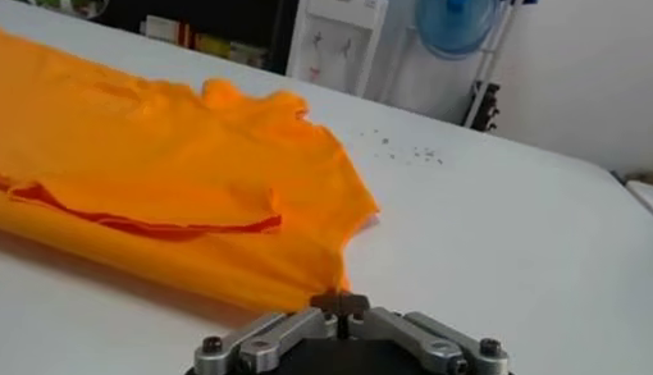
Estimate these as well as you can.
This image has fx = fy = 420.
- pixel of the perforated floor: not in this picture
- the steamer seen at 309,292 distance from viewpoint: no steamer in view
